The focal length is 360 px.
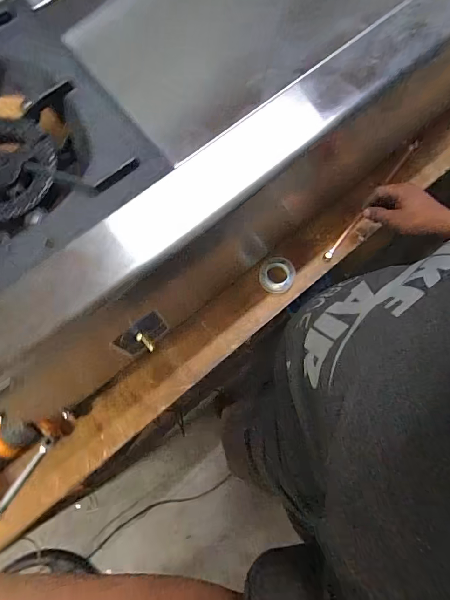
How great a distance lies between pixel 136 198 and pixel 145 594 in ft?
1.216

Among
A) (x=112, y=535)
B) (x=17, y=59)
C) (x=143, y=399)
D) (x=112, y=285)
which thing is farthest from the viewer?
(x=112, y=535)

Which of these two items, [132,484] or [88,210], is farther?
[132,484]

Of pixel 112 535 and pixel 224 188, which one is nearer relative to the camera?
pixel 224 188

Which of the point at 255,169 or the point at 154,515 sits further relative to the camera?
the point at 154,515

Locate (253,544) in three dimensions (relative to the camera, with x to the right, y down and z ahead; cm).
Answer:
(9.5, 82.4, 122.0)

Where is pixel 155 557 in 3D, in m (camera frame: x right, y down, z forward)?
(-0.238, 0.878, 1.236)

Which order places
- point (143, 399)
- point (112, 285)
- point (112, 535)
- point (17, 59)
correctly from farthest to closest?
point (112, 535) → point (143, 399) → point (17, 59) → point (112, 285)

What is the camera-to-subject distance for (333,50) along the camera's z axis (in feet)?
1.410

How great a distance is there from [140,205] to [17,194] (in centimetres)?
15.7

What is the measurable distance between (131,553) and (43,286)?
125.8 cm

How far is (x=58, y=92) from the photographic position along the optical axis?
0.406 m

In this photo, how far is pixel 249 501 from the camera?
126.6 centimetres

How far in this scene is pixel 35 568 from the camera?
1.207 meters

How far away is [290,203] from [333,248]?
0.369 feet

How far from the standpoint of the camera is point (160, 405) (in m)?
0.601

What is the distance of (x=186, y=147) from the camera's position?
1.297 feet

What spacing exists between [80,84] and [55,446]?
0.525 meters

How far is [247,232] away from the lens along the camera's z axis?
25.98 inches

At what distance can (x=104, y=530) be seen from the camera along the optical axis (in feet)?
4.189

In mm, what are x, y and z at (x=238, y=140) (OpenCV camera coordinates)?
(15, -174, 395)

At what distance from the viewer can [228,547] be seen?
1232mm

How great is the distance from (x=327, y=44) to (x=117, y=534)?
148.5cm
